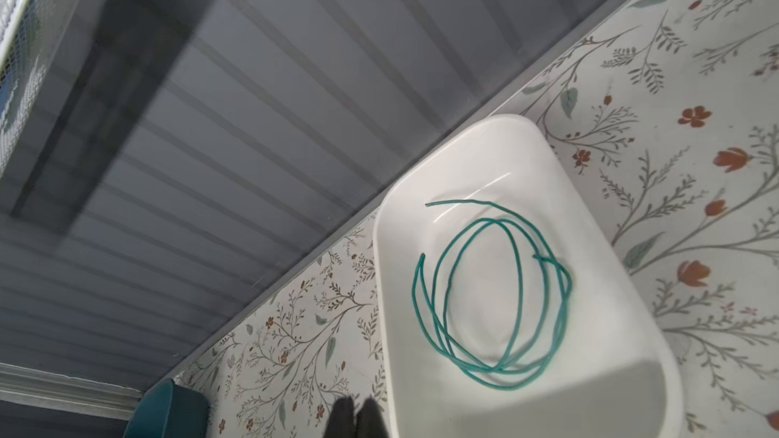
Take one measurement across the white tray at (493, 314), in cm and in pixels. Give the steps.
True size ≈ 16.7 cm
Opposite edges: (380, 331), (639, 294)
Apparent size = √((639 - 380)² + (331 - 294)²) = 262 px
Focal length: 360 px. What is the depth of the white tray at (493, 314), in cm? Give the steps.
Depth = focal length × true size / apparent size = 360 × 16.7 / 262 = 22.9 cm
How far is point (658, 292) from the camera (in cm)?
22.2
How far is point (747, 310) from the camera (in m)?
0.192
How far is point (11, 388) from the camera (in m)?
0.690
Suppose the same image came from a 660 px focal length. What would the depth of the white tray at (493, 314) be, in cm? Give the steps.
Depth = focal length × true size / apparent size = 660 × 16.7 / 262 = 42.1 cm
